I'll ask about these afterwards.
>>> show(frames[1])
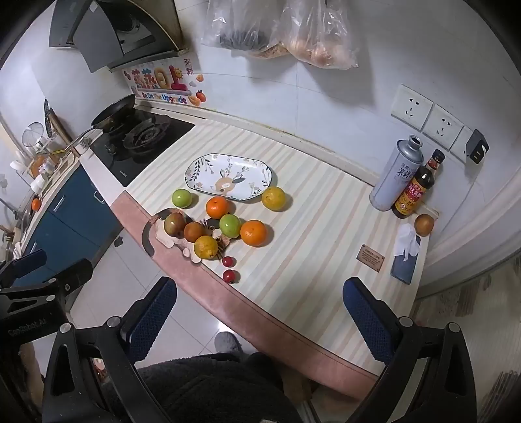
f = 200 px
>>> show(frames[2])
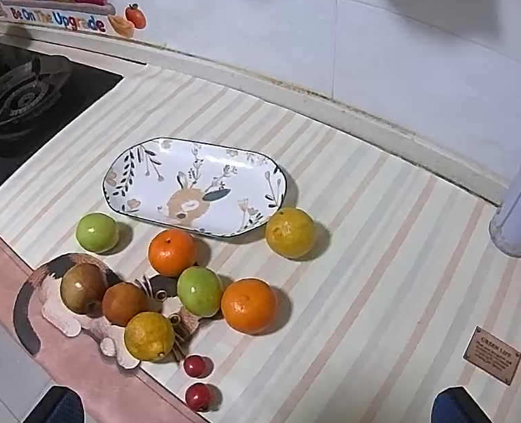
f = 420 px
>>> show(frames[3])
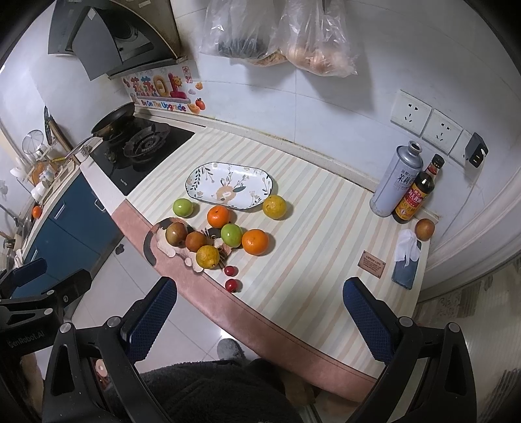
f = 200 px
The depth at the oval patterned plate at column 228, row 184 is 62.0 cm.
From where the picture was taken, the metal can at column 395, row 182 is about 40.7 cm away.
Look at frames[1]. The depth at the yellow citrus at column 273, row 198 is 50.4 cm.
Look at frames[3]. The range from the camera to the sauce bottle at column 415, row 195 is 40.3 cm.
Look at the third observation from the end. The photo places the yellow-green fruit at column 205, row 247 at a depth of 45.6 cm.
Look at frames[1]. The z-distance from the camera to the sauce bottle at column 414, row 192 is 40.7 cm.
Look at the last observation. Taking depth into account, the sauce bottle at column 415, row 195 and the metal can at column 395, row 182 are 7.4 cm apart.
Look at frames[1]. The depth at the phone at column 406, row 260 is 42.6 cm.
